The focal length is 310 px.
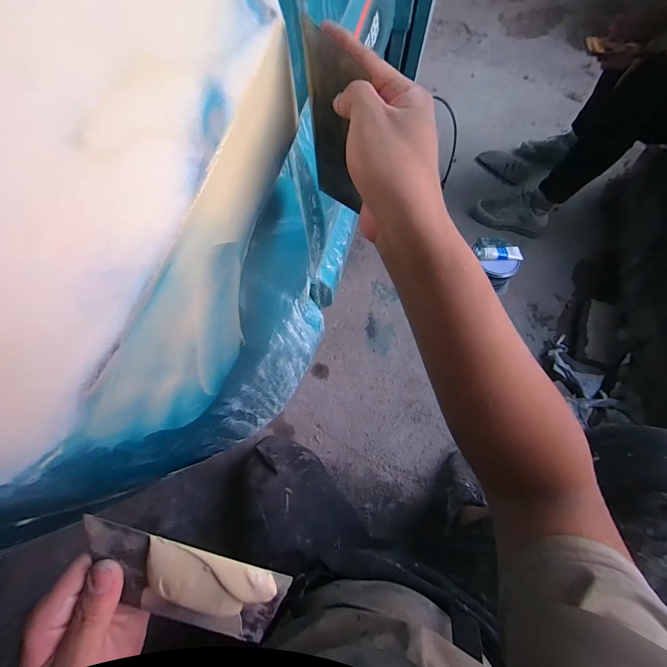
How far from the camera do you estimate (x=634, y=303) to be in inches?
42.85

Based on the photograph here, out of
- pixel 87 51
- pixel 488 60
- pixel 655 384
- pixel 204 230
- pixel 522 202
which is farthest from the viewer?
pixel 488 60

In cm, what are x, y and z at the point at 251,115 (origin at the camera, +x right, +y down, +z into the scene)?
(-5.8, -15.5, 22.1)

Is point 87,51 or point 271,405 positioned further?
point 271,405

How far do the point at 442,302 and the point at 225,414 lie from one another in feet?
0.853

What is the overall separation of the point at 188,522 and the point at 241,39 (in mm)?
1034

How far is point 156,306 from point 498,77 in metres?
2.637

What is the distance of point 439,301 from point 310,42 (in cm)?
22.4

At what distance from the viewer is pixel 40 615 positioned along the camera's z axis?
201 millimetres

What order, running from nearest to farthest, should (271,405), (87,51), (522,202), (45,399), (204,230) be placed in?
(87,51)
(45,399)
(204,230)
(271,405)
(522,202)

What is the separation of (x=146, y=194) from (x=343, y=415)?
87.6 cm

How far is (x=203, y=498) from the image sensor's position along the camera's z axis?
0.887 meters

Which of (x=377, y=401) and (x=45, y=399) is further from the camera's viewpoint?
(x=377, y=401)

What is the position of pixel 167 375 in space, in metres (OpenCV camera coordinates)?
(-0.118, 0.030, 0.220)

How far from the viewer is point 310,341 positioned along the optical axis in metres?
0.607

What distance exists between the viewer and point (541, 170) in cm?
136.4

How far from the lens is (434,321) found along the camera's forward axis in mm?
240

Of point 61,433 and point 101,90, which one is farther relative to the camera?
point 61,433

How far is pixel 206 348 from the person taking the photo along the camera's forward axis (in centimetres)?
25.0

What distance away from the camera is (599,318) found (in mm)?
1024

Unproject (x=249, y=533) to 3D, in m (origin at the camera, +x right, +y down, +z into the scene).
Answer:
(-0.166, 0.397, 0.614)

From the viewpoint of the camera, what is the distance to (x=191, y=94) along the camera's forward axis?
0.570ft

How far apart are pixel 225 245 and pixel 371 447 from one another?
0.823 m
